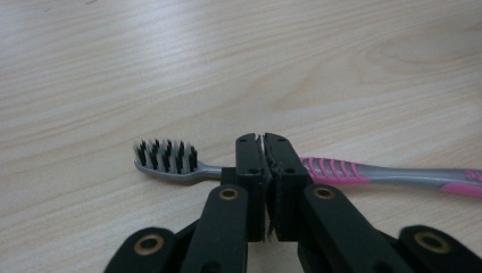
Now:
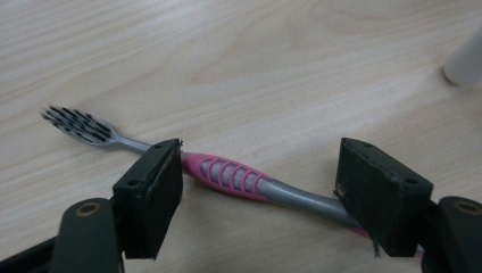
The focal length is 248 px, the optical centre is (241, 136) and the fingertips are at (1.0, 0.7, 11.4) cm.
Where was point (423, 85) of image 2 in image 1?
[479, 114]
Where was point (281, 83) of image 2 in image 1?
[356, 110]
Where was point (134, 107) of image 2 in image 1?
[225, 128]
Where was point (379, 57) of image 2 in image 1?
[434, 91]
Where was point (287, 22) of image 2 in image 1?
[349, 63]
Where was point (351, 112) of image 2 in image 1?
[424, 134]
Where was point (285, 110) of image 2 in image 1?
[366, 133]
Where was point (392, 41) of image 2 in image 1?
[442, 80]
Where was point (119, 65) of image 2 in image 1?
[205, 93]
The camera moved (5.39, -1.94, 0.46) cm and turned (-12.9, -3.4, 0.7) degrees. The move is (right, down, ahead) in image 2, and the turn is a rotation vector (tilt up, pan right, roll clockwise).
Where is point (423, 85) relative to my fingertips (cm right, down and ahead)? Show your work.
Same point in image 1: (479, 114)
Lens distortion: small
Corrected for the turn = (479, 114) rotated by (12.9, 3.4, -0.7) degrees = (522, 49)
Shift in x = 522 − 423 = 99 px
Pixels from centre = 522 − 241 = 281 px
Depth = (focal length × move right − pixels from centre × move ahead) / shift = (248 × 5.39 − 281 × 0.46) / 99 = (1336.72 − 129.26) / 99 = 1207.46 / 99 = 12.2 cm
Right of the camera = (x − centre x) × depth / focal length = (423 − 241) × 12.2 / 248 = 9.0 cm
Down from the camera = (y − centre y) × depth / focal length = (85 − 136) × 12.2 / 248 = -2.5 cm
From the fingertips = (right, down, depth) − fingertips = (9.0, -2.5, 12.2) − (1.0, 0.7, 11.4) = (8.0, -3.2, 0.8) cm
Is that point where the fingertips would close? no
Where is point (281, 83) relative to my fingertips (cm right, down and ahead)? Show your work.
Same point in image 1: (356, 110)
Lens distortion: small
Corrected for the turn = (356, 110) rotated by (12.9, 3.4, -0.7) degrees = (380, 48)
Shift in x = 380 − 281 = 99 px
Pixels from centre = 380 − 241 = 139 px
Depth = (focal length × move right − pixels from centre × move ahead) / shift = (248 × 5.39 − 139 × 0.46) / 99 = (1336.72 − 63.94) / 99 = 1272.78 / 99 = 12.9 cm
Right of the camera = (x − centre x) × depth / focal length = (281 − 241) × 12.9 / 248 = 2.1 cm
Down from the camera = (y − centre y) × depth / focal length = (83 − 136) × 12.9 / 248 = -2.8 cm
From the fingertips = (right, down, depth) − fingertips = (2.1, -2.8, 12.9) − (1.0, 0.7, 11.4) = (1.1, -3.5, 1.5) cm
Is that point where the fingertips would close? no
